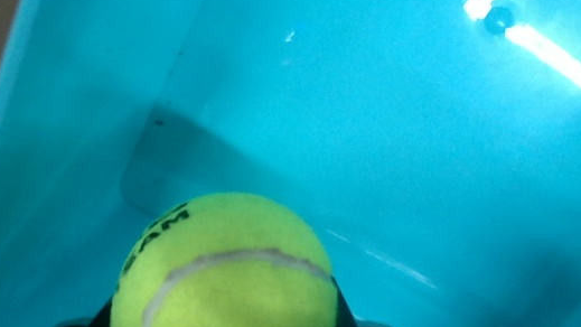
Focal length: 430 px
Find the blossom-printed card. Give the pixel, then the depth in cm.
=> not visible
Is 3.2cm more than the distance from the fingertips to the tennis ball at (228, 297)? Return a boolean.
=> false
